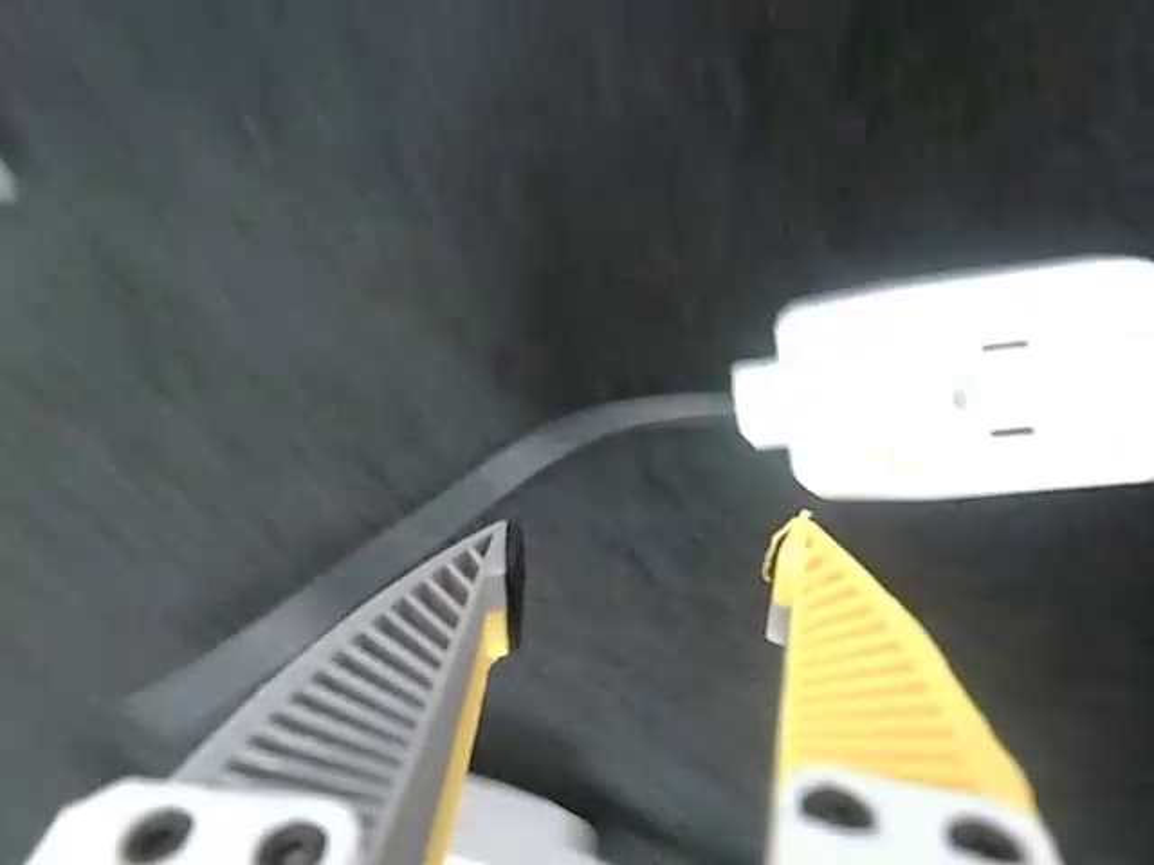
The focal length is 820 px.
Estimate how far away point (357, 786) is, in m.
0.078
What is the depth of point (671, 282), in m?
0.146
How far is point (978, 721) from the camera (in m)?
0.086
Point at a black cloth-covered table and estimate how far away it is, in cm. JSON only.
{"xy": [271, 217], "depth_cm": 16.4}
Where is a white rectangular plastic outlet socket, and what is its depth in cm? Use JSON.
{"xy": [974, 379], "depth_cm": 11.7}
